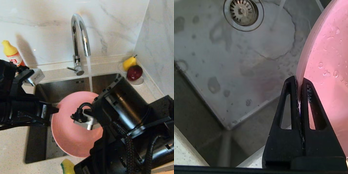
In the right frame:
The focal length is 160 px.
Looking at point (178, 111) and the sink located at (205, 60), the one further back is the sink located at (205, 60).
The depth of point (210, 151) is 12.7 inches.
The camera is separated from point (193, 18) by 18.2 inches.
